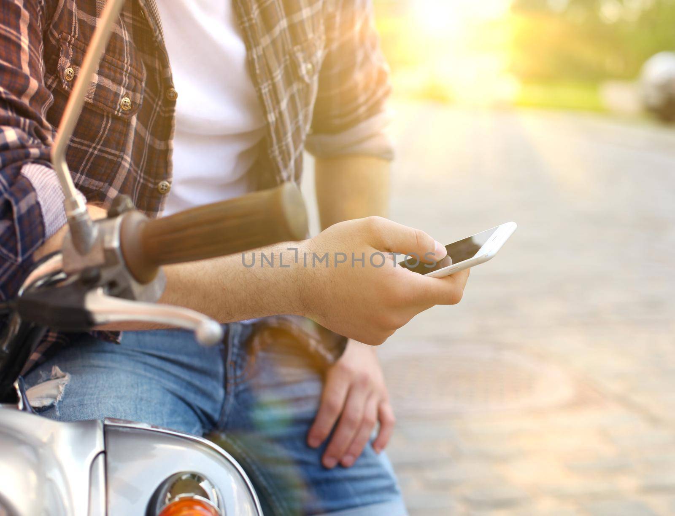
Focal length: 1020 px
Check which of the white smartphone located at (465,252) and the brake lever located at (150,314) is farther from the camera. white smartphone
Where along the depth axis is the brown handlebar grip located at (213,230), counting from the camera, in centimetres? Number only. 59.9
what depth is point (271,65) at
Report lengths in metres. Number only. 1.005
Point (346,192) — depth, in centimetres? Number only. 121.1
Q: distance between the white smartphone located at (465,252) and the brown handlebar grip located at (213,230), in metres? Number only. 0.276
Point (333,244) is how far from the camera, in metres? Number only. 0.774
